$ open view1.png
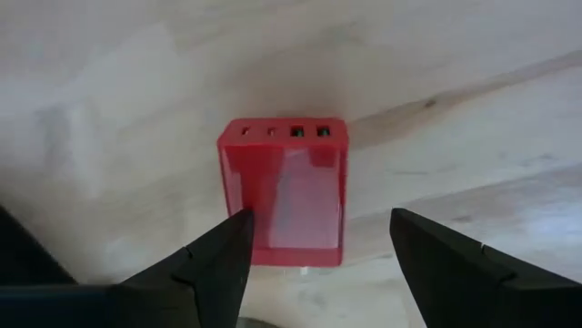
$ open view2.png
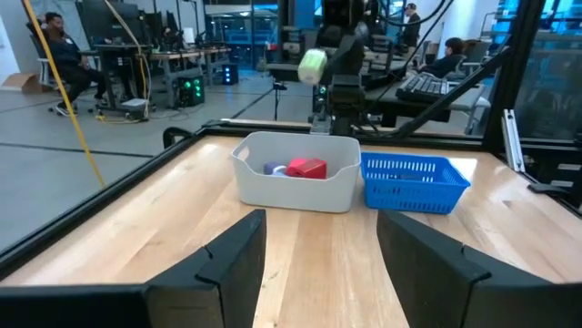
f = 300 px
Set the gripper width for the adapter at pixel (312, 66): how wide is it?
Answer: About 0.03 m.
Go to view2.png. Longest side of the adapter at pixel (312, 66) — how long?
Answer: About 0.05 m.
